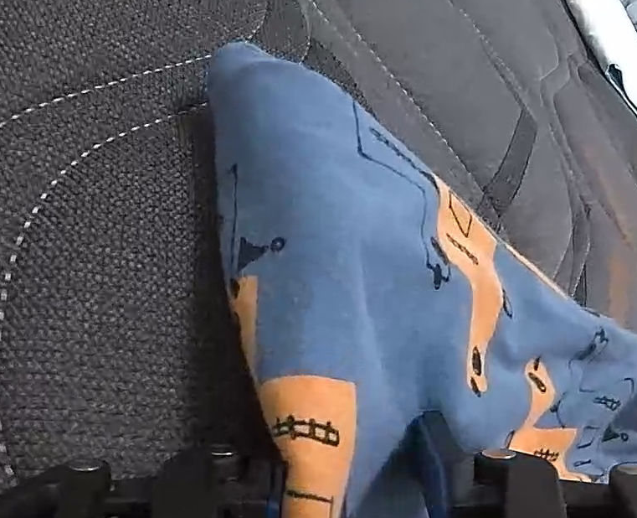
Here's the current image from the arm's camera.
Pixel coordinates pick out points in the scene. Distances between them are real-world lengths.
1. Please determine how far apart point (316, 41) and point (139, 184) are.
13.2 centimeters.
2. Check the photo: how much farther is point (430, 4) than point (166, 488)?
29.5 centimeters.
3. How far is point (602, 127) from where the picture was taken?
57.8 centimeters.
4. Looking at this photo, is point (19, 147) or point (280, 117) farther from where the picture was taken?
Point (280, 117).
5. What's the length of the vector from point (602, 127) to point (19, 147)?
57.2 centimeters.
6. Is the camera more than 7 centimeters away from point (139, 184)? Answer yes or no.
Yes.
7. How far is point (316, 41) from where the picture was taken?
26.4 centimeters.
